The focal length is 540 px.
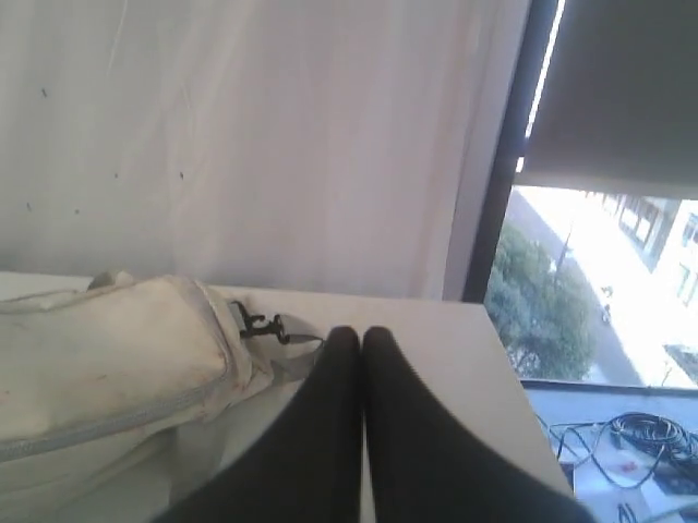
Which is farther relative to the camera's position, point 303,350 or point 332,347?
point 303,350

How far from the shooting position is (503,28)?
0.77 meters

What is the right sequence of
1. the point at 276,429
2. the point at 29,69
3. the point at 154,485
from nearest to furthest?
the point at 276,429, the point at 154,485, the point at 29,69

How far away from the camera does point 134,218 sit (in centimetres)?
85.0

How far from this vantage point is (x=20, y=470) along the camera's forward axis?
44.5cm

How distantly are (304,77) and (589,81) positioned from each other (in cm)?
51.4

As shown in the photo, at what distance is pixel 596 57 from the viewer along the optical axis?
0.93m

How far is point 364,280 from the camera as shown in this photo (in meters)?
0.93

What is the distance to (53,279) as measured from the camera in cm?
85.9

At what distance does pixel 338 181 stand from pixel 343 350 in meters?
0.74

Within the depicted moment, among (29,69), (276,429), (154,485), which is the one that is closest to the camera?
(276,429)

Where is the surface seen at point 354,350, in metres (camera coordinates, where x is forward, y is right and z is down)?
(0.104, 0.001, 0.022)

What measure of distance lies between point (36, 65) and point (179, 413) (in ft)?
1.72

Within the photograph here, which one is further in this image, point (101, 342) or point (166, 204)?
point (166, 204)

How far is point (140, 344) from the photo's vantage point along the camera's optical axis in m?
0.58

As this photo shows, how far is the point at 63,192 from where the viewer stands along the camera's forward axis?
824 mm

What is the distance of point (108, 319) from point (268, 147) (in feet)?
1.10

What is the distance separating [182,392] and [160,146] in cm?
40.5

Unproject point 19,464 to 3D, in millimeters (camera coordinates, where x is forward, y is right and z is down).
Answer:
(441, -268, 186)

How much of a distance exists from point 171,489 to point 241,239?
422mm

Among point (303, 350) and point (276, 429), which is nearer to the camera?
point (276, 429)

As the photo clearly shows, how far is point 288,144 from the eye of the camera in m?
0.81

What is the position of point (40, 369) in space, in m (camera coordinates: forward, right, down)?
(0.530, -0.300, 0.130)
